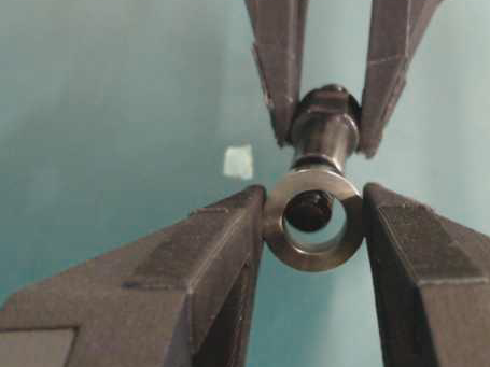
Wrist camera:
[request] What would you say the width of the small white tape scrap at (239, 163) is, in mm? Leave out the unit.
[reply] 12
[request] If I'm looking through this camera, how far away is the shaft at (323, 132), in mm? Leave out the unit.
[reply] 162
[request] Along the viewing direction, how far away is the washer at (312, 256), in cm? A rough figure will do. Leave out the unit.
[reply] 16
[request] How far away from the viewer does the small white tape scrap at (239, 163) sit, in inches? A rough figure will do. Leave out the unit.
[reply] 11
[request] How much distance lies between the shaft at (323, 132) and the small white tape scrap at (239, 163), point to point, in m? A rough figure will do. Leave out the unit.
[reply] 0.12
